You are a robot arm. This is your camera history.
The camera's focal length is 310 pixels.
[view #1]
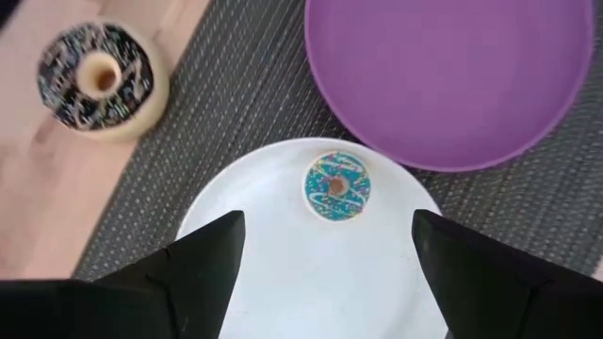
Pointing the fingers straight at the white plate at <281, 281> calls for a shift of 2.6 cm to the left and 9.7 cm down.
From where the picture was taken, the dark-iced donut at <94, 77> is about 20.2 cm away.
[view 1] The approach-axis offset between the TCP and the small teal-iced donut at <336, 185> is 9.7 cm.
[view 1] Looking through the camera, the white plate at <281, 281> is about 22.5 cm away.
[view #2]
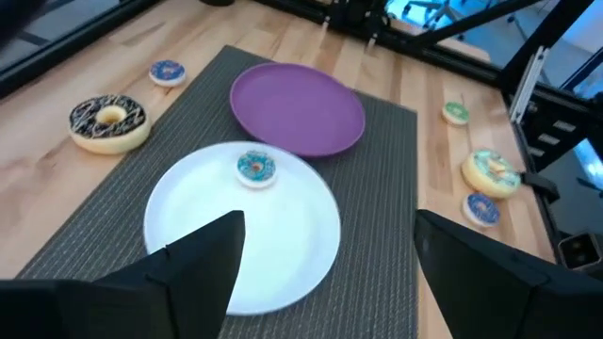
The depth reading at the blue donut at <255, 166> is 35.7 cm.
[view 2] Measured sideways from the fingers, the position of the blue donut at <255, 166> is 6.8 cm to the left.
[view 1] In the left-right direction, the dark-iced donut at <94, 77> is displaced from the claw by 15.1 cm to the left.
